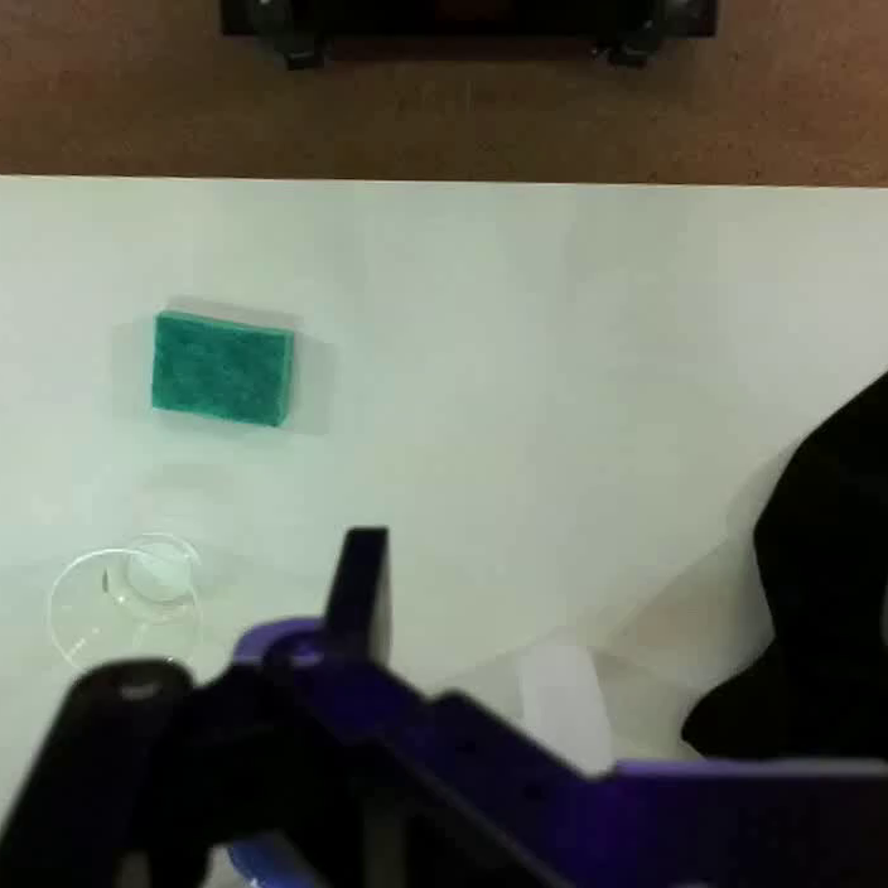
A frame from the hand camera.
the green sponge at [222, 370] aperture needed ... 8.6 centimetres
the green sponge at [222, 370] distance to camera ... 57.9 centimetres
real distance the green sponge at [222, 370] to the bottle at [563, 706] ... 30.0 centimetres
